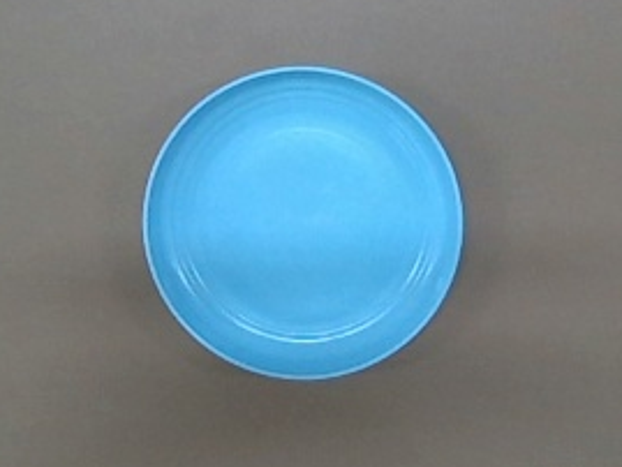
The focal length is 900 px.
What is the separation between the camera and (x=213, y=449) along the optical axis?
2.023 ft

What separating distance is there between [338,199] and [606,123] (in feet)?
0.587

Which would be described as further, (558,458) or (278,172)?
(558,458)

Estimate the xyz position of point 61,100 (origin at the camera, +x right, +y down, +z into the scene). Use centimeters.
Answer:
(-15.9, -8.5, 57.0)

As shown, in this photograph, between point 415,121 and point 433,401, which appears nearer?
point 415,121

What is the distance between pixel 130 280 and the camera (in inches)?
23.37

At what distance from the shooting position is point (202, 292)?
1.904 ft

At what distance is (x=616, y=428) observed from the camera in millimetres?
608

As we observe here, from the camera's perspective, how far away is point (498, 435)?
611mm

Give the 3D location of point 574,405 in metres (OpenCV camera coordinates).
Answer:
(0.176, 0.114, 0.605)

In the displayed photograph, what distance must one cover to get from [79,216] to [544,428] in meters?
0.339

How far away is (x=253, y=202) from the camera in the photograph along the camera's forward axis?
1.884 feet

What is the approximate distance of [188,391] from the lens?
0.609 meters

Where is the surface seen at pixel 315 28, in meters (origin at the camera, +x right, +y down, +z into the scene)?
(0.003, -0.129, 0.558)

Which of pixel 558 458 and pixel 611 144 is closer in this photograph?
pixel 611 144

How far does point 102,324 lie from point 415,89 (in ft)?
0.839

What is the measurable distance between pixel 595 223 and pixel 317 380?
0.209 m

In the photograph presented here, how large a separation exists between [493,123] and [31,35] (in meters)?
0.299

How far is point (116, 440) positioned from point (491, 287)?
270 millimetres

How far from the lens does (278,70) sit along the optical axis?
536mm

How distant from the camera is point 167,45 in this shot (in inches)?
22.12
